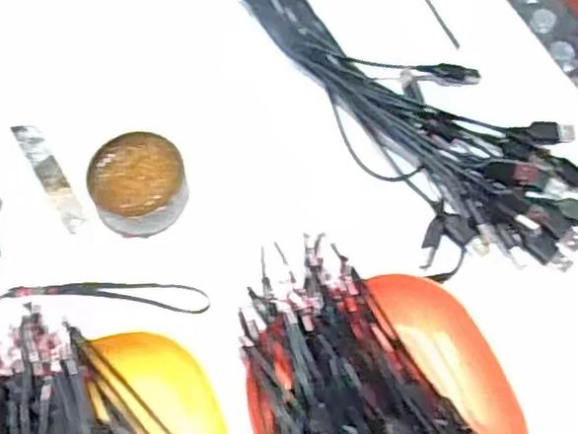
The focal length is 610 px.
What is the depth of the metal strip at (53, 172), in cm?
41.8
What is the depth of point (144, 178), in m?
0.390
